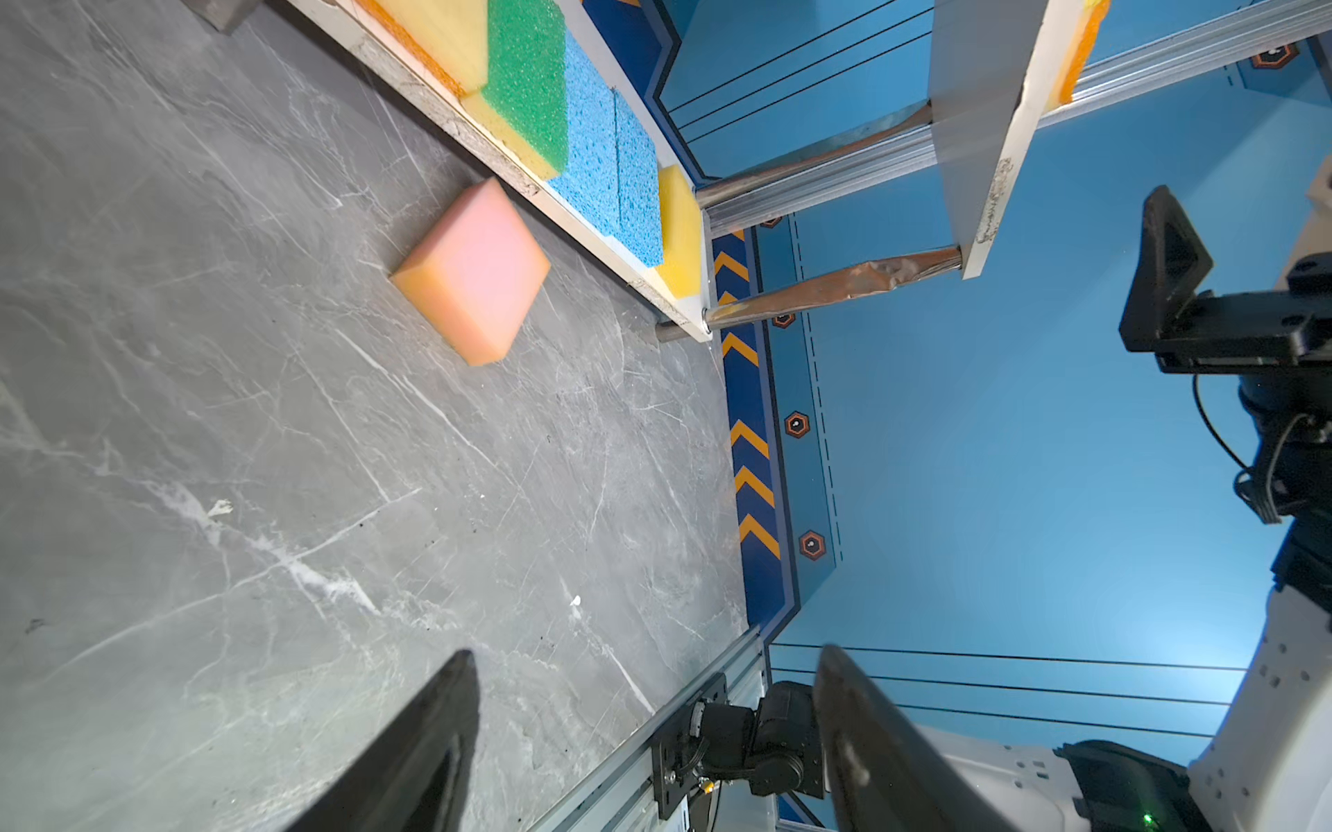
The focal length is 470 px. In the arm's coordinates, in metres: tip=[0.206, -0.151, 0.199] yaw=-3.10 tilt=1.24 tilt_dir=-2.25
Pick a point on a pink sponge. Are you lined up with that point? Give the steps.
Pink sponge: pixel (473, 272)
Spot straight below the gripper: (192, 633)
Offset right in the picture ≈ 0.079 m
Offset up in the picture ≈ 0.185 m
Picture right, in the arm's axes = (cos(yaw), sin(yaw)) = (cos(-3.10), sin(-3.10)) = (-0.999, -0.042)
Picture up, in the arm's axes = (-sin(yaw), cos(yaw)) = (0.042, -0.999)
Move = offset right × picture right + offset up × picture up = 0.079 × (-0.999, -0.042) + 0.185 × (0.042, -0.999) = (-0.071, -0.188) m
Target = tip + move = (0.206, -0.151) + (-0.071, -0.188) = (0.135, -0.339) m
Length of the move = √((-0.071)² + (-0.188)²) = 0.201 m
Lined up (within 0.02 m)? 0.201 ≥ 0.02, so no
